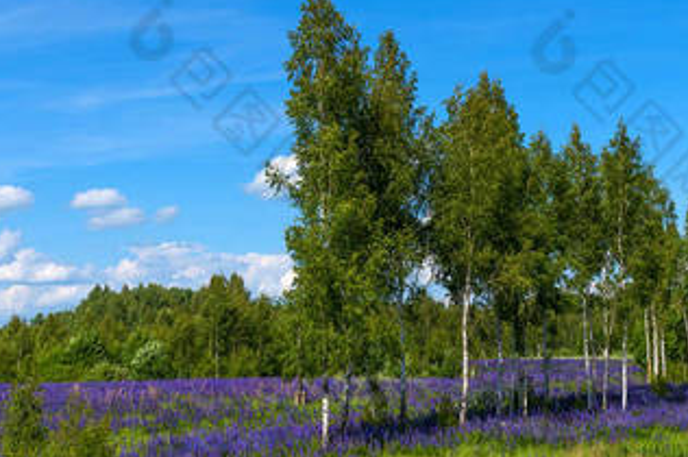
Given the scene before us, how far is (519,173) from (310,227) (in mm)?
9709

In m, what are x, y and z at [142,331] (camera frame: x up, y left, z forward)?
(-8.88, 16.88, 62.93)

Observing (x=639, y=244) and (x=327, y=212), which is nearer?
(x=327, y=212)

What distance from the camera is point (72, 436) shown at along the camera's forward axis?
14229 millimetres

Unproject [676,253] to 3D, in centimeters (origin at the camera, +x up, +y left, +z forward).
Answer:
(-147, -2010, 4198)

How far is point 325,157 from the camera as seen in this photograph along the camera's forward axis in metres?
21.3

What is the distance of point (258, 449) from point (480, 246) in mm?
11696

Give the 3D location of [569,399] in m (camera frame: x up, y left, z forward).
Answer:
(-8.25, -10.91, 33.52)

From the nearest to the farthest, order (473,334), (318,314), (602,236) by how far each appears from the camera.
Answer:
(318,314) → (602,236) → (473,334)

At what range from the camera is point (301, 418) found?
24744 millimetres

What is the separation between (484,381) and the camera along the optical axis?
129 ft

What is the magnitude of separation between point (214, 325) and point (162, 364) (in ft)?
24.4

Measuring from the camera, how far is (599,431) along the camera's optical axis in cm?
2177

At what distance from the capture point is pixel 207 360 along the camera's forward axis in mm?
55191

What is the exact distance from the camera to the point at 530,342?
1660 inches

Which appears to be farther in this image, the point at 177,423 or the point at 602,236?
the point at 602,236

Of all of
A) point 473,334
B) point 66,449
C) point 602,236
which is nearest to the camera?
point 66,449

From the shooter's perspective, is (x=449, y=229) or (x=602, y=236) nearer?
(x=449, y=229)

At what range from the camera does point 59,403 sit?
2713 centimetres

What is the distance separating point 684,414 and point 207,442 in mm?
17691

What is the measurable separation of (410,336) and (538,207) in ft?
30.5

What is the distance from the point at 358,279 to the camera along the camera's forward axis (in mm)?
20444

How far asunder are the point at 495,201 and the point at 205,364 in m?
34.0
